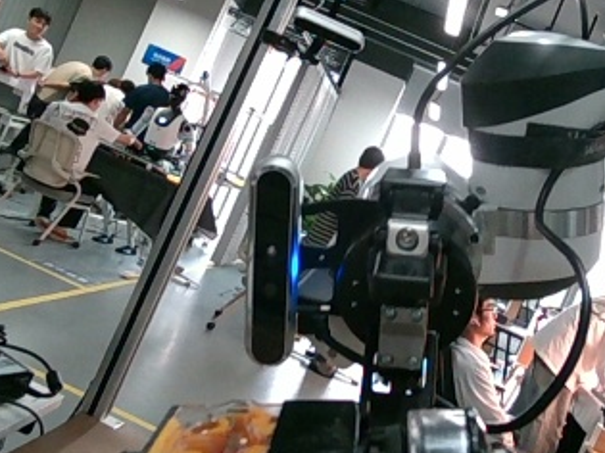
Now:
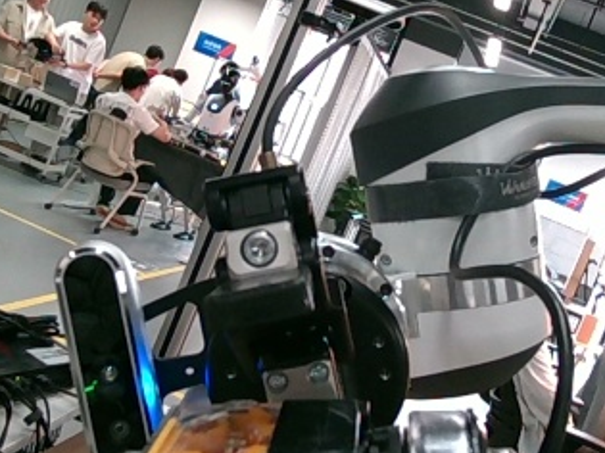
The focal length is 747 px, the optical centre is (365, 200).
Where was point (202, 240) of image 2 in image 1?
[155, 250]
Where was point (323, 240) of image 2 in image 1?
moved
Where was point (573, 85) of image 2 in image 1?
moved
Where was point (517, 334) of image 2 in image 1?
moved
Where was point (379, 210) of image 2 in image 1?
moved
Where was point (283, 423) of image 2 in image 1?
moved
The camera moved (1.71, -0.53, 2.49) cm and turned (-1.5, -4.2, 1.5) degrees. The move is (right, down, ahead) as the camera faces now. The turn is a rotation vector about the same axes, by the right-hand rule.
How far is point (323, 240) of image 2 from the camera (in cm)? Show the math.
Same point in image 1: it moved, so can't triangulate
Depth ~ 19.1 cm
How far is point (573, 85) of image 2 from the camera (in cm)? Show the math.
Same point in image 1: it moved, so can't triangulate
Depth ~ 39.1 cm
